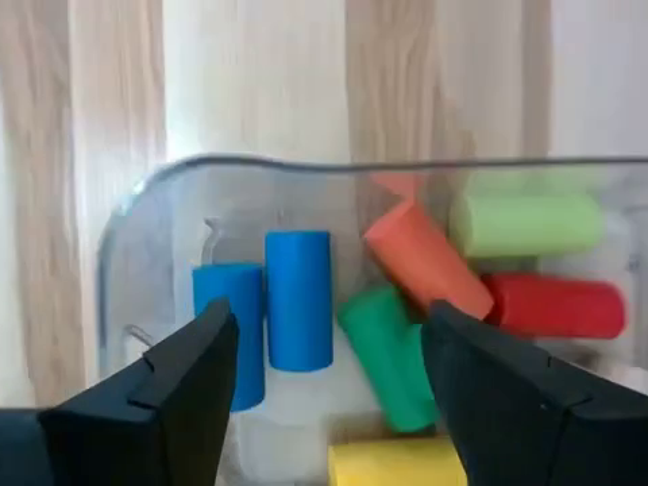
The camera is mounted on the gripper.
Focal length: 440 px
**Camera distance of the spot at pixel (35, 96)? No need to be exact.**
8 in

**Of the two, the orange block located at (425, 257) and the spot at pixel (554, 77), which one is farther back?**
the spot at pixel (554, 77)

**Is the spot at pixel (353, 319) in excess of 20 in from the lens? Yes or no?**
no

